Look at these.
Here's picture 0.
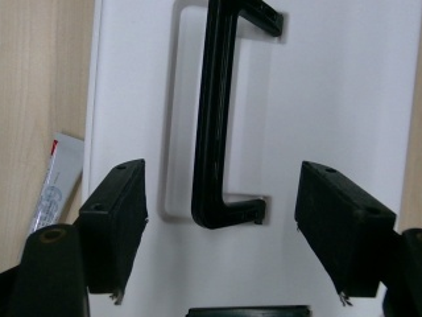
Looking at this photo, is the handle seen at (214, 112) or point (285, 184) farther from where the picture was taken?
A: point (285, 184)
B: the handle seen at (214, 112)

A

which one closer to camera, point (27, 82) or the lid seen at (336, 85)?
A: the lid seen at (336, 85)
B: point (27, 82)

A

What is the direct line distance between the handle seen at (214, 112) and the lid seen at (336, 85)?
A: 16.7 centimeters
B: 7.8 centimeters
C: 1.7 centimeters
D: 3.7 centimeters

B

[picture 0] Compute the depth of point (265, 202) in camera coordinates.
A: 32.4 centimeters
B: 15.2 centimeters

B

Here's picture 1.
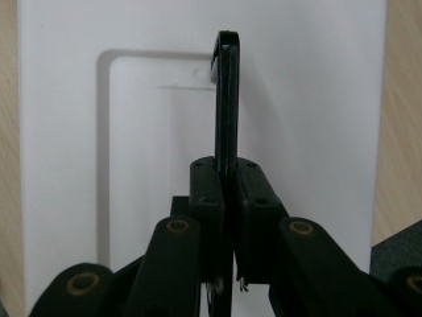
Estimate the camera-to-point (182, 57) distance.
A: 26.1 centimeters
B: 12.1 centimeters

B

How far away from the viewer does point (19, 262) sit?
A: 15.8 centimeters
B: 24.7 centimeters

B

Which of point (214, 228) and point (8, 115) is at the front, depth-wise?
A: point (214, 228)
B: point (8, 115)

A

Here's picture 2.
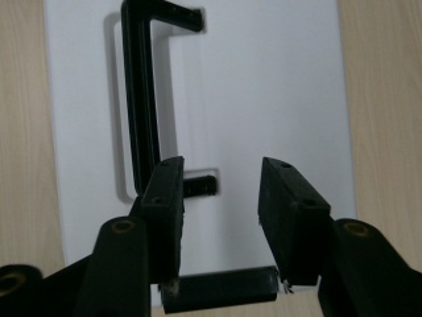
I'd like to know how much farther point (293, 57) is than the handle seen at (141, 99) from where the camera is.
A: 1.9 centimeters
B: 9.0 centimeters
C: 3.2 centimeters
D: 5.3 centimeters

C

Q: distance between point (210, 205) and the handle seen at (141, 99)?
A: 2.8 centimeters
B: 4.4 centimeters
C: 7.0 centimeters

C

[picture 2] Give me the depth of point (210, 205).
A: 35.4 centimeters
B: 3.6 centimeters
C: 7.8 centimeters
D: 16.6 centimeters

D

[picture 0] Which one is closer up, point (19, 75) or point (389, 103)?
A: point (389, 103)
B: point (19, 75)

A

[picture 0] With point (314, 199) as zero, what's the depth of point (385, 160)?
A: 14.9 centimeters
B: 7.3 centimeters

B

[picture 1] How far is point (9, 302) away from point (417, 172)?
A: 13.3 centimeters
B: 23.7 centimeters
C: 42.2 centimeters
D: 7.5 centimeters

C

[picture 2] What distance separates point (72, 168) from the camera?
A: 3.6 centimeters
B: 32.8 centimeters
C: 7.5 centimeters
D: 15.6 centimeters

D

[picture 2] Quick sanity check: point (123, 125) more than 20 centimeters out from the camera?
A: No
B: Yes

A

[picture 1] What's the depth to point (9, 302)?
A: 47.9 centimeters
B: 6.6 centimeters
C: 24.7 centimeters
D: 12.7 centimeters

C

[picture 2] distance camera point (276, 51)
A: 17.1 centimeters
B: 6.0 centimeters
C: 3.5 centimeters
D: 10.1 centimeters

A

